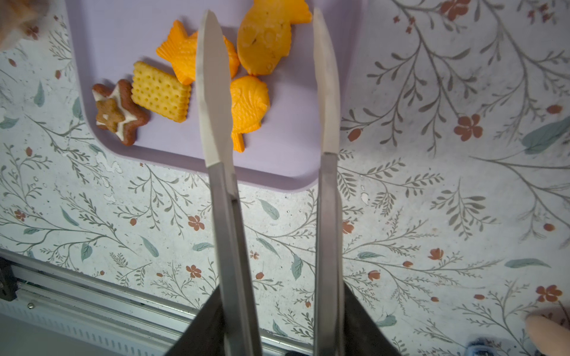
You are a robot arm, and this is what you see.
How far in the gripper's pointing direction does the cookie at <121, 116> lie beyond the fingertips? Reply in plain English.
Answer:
Around 0.107m to go.
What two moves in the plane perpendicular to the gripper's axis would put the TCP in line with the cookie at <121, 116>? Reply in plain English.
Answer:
The in-plane displacement from the gripper axis to the cookie at <121, 116> amounts to 0.138m left and 0.054m up.
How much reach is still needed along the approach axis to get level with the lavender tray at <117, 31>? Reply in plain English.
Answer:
Still 0.131m.
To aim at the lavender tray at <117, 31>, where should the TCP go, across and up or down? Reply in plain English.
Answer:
0.138m left and 0.113m up in the gripper's own frame.
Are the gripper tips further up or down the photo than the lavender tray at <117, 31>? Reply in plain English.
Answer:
The gripper tips are further down in the photo.
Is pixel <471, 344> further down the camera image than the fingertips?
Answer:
Yes.
